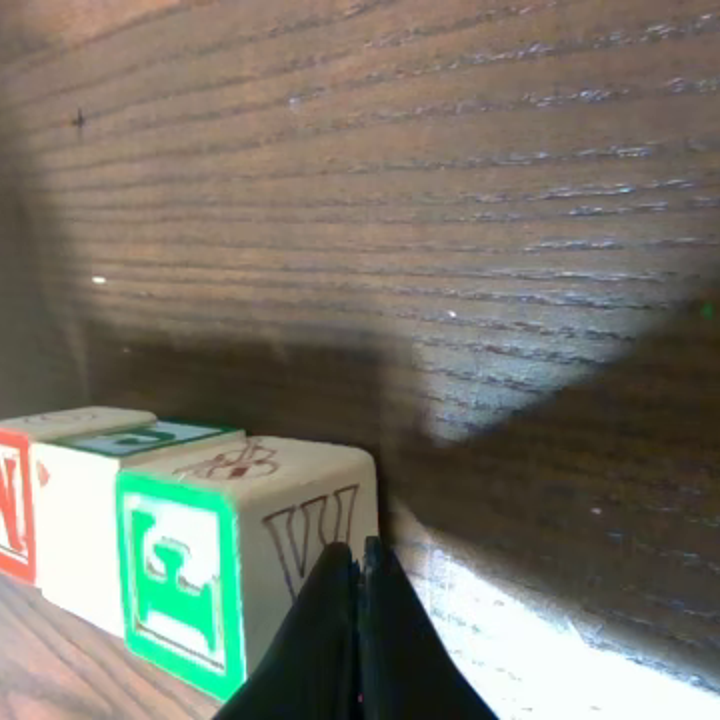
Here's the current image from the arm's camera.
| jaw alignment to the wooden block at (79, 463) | 4.4 centimetres left; 1.1 centimetres up. |
